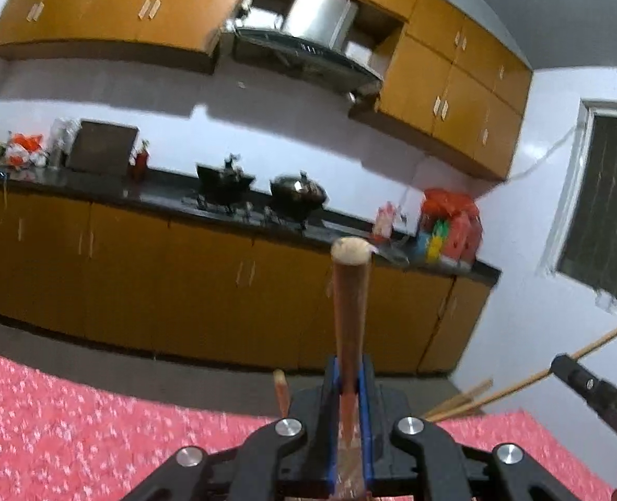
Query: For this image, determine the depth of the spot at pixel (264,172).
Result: About 1.86m from the camera.
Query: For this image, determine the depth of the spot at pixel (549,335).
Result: About 1.38m from the camera.
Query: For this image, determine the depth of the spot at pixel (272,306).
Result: About 1.49m from the camera.
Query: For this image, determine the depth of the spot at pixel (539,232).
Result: About 1.60m from the camera.
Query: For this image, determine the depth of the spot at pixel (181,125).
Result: About 1.66m from the camera.
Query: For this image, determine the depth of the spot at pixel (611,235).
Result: About 1.22m from the camera.
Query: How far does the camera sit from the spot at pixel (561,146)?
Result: Estimated at 1.51m.
